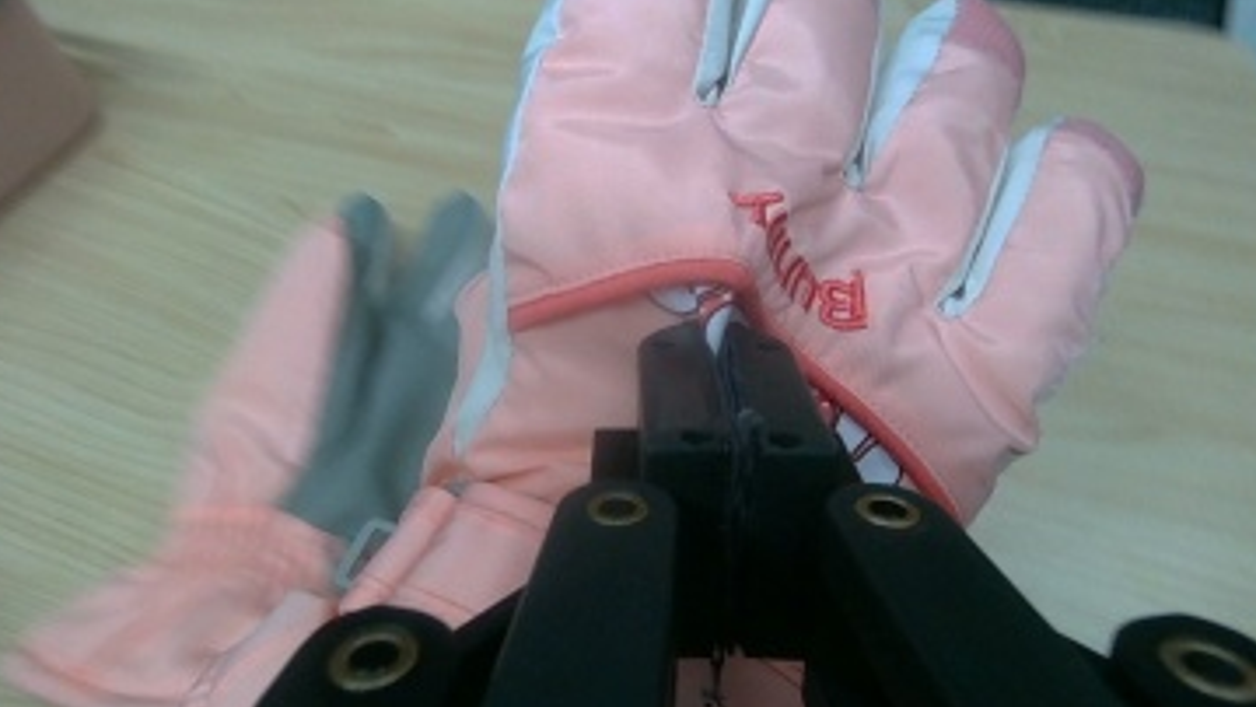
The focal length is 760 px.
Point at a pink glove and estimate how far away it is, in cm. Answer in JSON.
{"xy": [788, 176], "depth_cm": 13.2}
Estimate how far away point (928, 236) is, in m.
0.139
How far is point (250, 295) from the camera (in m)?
0.324
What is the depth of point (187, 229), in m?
0.350
